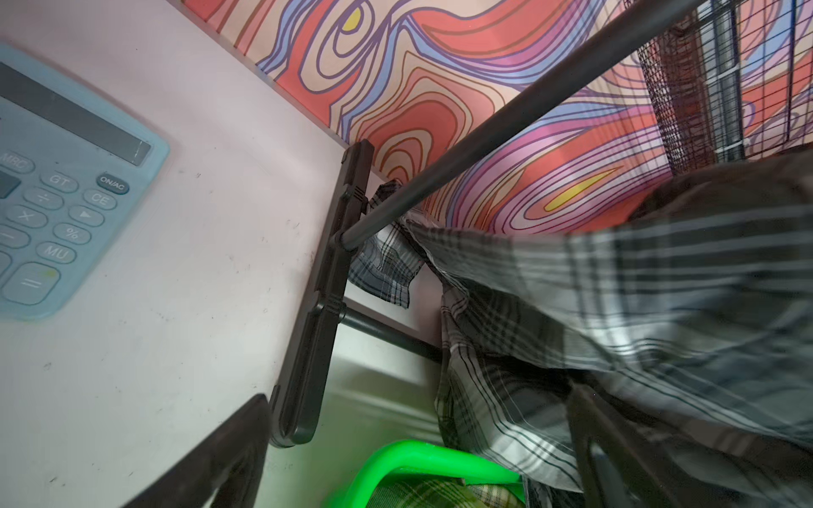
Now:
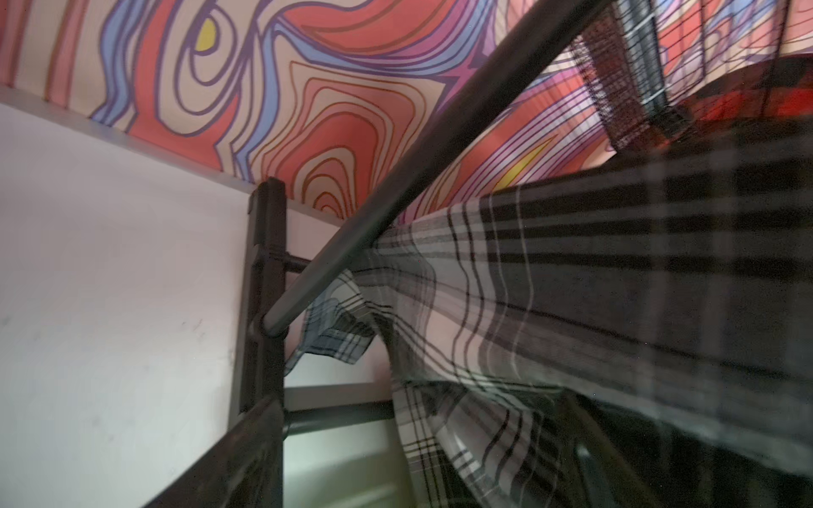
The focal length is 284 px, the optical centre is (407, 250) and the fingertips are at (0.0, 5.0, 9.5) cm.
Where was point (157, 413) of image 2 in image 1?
[263, 269]
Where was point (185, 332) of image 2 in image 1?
[287, 227]
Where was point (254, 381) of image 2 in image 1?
[328, 275]
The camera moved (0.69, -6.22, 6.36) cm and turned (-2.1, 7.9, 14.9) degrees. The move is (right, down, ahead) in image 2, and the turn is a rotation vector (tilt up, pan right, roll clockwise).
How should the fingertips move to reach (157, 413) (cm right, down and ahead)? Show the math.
Match in image 1: (263, 269)
Lens distortion: small, but non-square pixels can throw off triangulation
Depth ≈ 21.3 cm
Right of the camera ≈ -18.8 cm
Down from the camera ≈ 11.5 cm
Offset = (right, down, depth) − fingertips = (-18.8, 11.5, 21.3) − (0.0, 5.0, 9.5) = (-18.8, 6.5, 11.8) cm
Would the fingertips close on that exact spot? no
